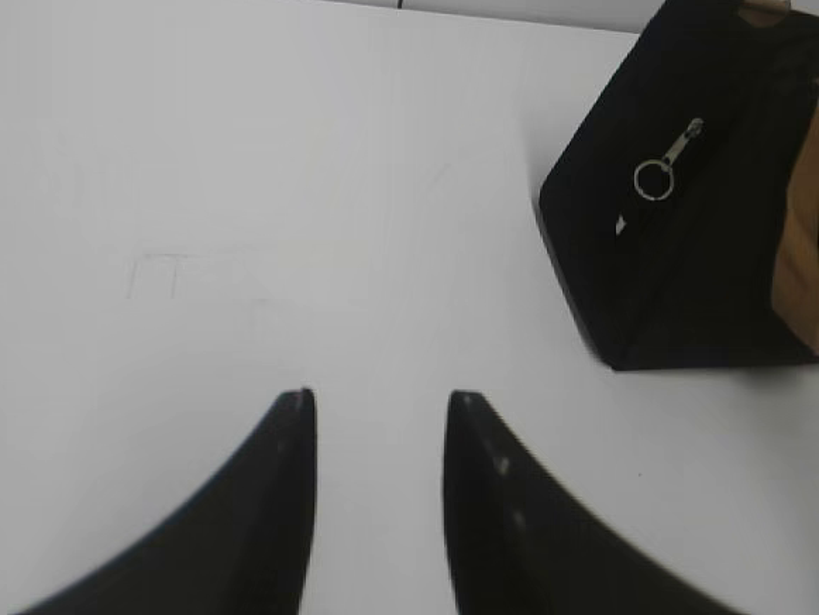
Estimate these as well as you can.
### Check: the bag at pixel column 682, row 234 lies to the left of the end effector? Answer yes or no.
No.

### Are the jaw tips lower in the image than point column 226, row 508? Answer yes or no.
No.

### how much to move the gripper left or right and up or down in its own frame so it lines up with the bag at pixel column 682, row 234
Right by 16.0 cm and down by 4.9 cm.

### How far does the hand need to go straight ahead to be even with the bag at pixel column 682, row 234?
24.3 cm.

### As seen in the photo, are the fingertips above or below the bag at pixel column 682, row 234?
Below.

